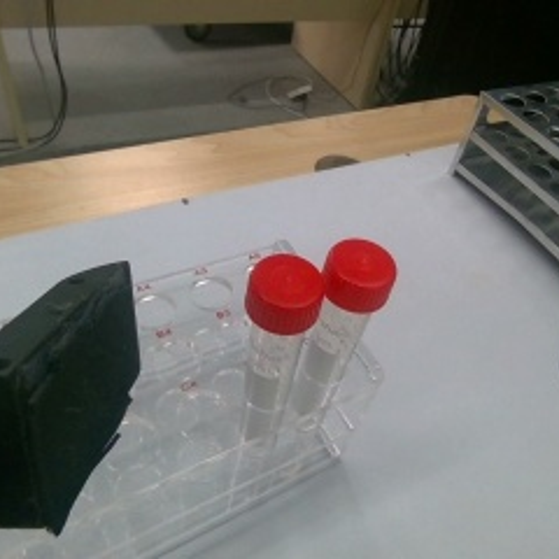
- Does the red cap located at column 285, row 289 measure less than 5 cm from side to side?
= Yes.
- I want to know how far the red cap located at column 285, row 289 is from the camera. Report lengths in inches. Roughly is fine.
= 5
